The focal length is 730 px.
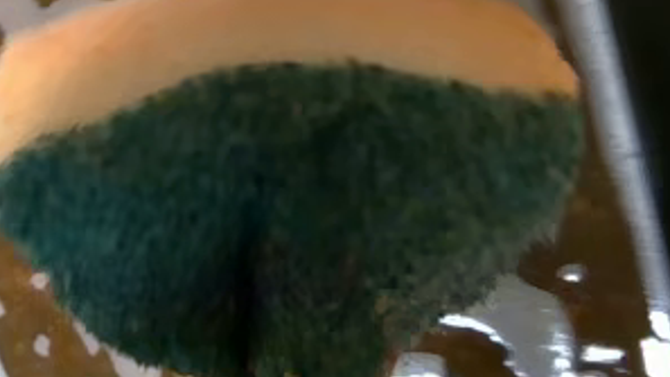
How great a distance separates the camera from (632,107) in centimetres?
16.0

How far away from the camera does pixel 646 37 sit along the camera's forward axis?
0.155m

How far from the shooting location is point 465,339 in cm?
18.0

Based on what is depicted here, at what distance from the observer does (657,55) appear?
15.6cm

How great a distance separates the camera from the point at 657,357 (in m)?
0.179

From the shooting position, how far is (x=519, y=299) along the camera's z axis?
176 mm

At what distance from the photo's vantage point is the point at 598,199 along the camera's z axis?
0.167 metres
